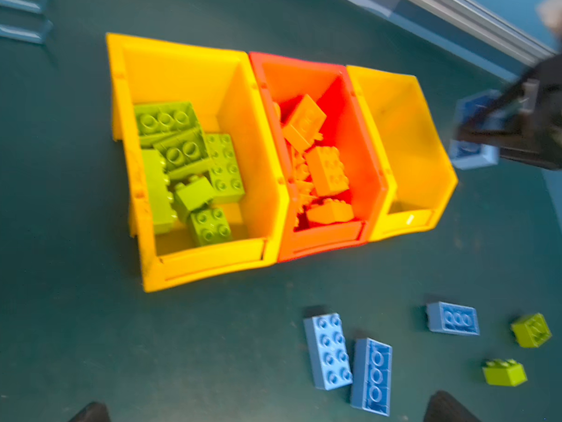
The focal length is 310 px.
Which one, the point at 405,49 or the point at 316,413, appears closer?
the point at 316,413

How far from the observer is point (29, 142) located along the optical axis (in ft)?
0.821

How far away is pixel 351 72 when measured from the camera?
34.9 cm

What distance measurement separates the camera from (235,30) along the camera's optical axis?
0.402 meters

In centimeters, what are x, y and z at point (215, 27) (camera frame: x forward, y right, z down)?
(38.8, -8.3, -21.0)

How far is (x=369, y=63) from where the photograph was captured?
1.699ft

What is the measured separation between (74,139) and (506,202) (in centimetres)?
66.4

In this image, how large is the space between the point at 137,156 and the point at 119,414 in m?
0.180

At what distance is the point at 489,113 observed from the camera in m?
0.285

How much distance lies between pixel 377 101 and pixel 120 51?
12.19 inches

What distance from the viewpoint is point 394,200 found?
0.434 meters

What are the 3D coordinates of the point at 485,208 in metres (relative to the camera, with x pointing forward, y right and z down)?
(0.539, 0.338, -0.002)

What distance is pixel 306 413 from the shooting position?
287 mm

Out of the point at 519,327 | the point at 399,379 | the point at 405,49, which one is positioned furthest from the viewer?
the point at 405,49

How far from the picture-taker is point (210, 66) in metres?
0.282

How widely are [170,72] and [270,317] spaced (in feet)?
0.751

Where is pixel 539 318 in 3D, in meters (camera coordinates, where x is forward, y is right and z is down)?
(0.479, 0.384, 0.150)

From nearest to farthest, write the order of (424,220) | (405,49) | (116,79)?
1. (116,79)
2. (424,220)
3. (405,49)

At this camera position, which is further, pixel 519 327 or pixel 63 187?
pixel 519 327

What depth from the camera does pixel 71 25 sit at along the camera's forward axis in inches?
11.84

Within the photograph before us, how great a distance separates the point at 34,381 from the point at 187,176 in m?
0.183

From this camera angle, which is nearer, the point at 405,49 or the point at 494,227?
the point at 494,227

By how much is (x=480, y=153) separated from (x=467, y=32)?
42.7cm
